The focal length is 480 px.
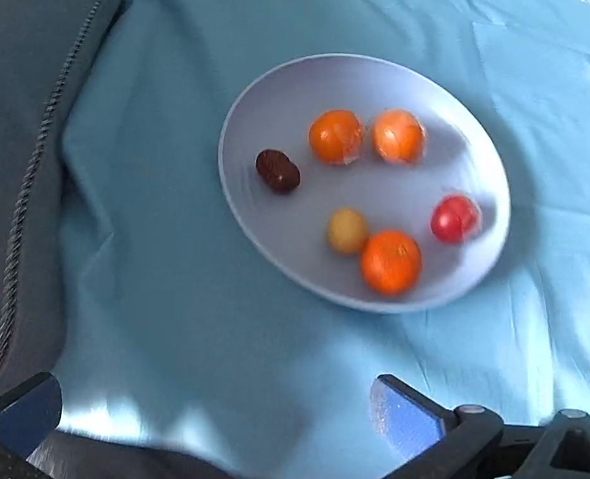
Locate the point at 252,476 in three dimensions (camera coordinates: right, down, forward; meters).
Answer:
(-0.020, 0.126, 0.230)

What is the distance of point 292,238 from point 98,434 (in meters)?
0.155

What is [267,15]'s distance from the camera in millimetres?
388

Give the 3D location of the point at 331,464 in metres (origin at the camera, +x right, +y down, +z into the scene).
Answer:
(0.024, 0.124, 0.243)

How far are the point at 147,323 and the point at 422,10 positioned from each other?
386 mm

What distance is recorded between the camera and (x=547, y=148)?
36.3 centimetres

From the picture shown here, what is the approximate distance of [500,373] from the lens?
27.4 centimetres

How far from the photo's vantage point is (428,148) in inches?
13.01

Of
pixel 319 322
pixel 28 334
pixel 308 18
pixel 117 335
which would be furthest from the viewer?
pixel 308 18

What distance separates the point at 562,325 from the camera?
0.959 feet

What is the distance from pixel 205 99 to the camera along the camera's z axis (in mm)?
335

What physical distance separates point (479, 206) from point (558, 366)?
123 mm

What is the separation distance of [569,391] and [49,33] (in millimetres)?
426

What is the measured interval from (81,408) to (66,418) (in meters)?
0.011

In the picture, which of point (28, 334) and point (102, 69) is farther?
point (102, 69)

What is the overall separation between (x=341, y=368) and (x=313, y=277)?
5.5 cm

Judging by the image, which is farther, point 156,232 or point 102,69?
point 102,69

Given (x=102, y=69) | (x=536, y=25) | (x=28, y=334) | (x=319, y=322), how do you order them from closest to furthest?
(x=28, y=334) < (x=319, y=322) < (x=102, y=69) < (x=536, y=25)

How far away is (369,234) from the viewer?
296 millimetres

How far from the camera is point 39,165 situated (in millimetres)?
255

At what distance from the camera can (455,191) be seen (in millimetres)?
317

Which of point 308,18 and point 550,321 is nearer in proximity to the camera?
point 550,321

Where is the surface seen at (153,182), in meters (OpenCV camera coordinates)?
(-0.090, -0.037, 0.294)
